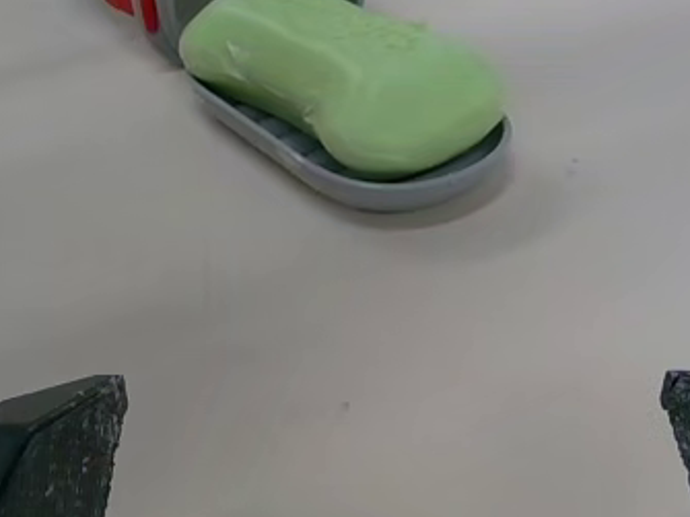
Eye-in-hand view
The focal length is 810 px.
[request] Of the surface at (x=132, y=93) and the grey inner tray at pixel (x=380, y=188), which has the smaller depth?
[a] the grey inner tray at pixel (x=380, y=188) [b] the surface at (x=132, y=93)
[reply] [a]
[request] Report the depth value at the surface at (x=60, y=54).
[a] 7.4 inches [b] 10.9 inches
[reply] [b]
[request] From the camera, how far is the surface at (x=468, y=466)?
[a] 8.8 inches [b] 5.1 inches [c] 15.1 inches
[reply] [b]
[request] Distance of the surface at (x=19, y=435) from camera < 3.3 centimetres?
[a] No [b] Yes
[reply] [a]
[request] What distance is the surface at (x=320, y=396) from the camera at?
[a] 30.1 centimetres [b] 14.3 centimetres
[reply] [b]
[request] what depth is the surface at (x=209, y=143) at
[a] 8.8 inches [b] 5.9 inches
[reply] [a]
